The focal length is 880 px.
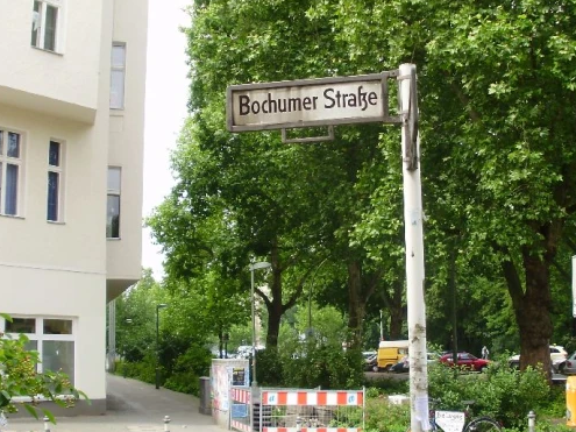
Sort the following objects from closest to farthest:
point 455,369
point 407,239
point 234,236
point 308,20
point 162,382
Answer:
point 407,239 < point 455,369 < point 308,20 < point 234,236 < point 162,382

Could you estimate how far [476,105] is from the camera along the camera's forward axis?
20.7 m

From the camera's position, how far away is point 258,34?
1012 inches

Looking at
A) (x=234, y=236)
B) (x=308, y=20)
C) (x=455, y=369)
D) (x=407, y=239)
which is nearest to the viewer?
(x=407, y=239)

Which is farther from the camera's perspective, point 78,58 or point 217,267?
point 217,267

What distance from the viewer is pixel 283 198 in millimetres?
32383

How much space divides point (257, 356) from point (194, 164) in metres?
8.54

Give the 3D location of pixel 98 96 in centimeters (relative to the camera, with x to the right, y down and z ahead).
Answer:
(-519, -328, 2435)

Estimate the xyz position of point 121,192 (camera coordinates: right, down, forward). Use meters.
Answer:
(-4.96, -0.69, 26.49)

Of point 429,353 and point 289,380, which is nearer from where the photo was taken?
point 429,353

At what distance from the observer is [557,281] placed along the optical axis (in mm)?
47988

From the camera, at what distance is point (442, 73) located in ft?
72.7

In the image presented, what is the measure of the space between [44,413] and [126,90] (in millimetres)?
23104

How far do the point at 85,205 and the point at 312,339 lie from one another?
319 inches

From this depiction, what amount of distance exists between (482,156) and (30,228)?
459 inches

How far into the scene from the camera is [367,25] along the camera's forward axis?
21.0 m

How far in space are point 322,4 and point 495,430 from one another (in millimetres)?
12119

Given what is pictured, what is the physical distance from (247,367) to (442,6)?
32.5ft

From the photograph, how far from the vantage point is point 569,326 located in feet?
180

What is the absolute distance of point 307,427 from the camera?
1910 cm

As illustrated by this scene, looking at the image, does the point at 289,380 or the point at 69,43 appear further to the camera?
the point at 289,380

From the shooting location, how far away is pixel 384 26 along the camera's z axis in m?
20.7

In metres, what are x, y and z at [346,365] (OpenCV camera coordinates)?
(1.75, 4.48, 26.38)
